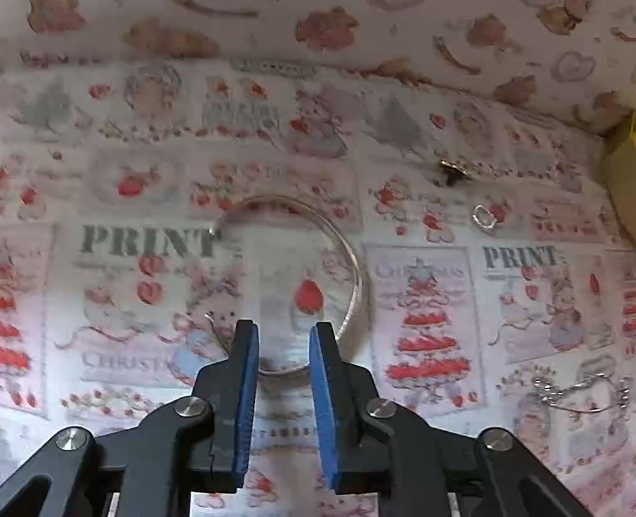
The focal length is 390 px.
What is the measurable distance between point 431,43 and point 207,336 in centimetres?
21.2

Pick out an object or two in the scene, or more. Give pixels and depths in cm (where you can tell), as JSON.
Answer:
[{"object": "silver bangle", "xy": [348, 254]}, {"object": "fine chain", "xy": [581, 390]}, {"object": "small dark-and-gold stud", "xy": [453, 173], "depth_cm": 19.6}, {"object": "little silver ring", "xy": [485, 216]}]

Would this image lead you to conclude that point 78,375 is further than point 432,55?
No

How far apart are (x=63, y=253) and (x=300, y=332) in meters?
0.101

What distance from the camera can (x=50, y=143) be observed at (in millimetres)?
145

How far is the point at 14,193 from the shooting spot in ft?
0.442

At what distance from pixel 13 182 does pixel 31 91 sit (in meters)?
0.058

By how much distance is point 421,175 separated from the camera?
0.189 metres

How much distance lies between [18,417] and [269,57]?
0.210 meters

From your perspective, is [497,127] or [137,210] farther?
[497,127]

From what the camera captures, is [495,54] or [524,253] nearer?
[524,253]

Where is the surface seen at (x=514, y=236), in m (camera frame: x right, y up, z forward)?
(0.109, 0.011, 0.195)

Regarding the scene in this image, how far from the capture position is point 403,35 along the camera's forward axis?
20.4cm

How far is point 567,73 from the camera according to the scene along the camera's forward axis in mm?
229

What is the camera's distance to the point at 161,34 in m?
0.182

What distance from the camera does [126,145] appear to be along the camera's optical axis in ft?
0.499

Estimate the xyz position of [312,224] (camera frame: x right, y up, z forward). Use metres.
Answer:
(-0.002, 0.014, 0.162)

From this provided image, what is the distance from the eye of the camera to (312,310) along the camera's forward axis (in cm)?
15.1
